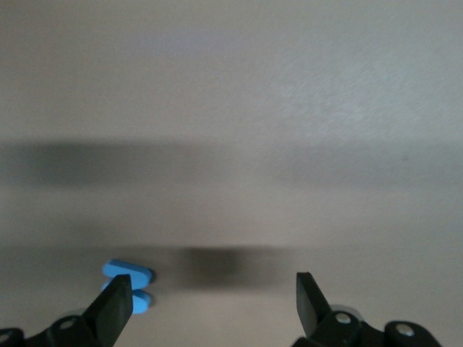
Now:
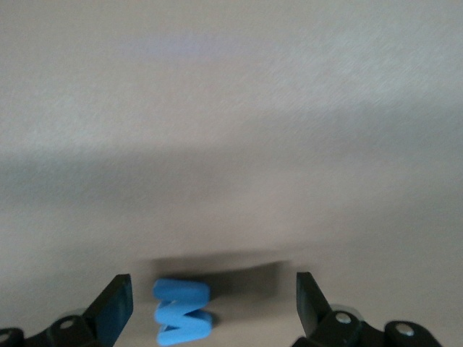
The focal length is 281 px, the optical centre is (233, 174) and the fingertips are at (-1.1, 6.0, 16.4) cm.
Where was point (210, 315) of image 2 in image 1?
[149, 295]
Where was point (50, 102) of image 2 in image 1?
[56, 90]
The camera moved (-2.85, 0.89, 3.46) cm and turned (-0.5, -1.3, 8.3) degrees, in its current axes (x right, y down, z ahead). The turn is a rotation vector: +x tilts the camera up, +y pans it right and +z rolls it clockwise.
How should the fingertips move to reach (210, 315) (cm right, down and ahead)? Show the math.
In image 1: (149, 295)
Lens distortion: small
Without the rotation = (149, 295) rotated by (0.5, 1.3, -8.3) degrees = (174, 302)
Parallax in x = 174 - 210 = -36 px
Pixels from centre = 174 - 233 = -59 px
Depth = (focal length × move right - pixels from centre × move ahead) / parallax = (281 × (-2.85) - (-59) × 3.46) / (-36) = (-800.85 - (-204.14)) / (-36) = -596.71 / (-36) = 16.6 cm
Right of the camera = (x - centre x) × depth / focal length = (210 - 233) × 16.6 / 281 = -1.4 cm
Down from the camera = (y - centre y) × depth / focal length = (315 - 174) × 16.6 / 281 = 8.3 cm
From the fingertips = (right, down, depth) - fingertips = (-1.4, 8.3, 16.6) - (-1.1, 6.0, 16.4) = (-0.3, 2.3, 0.2) cm
Between the fingers? no
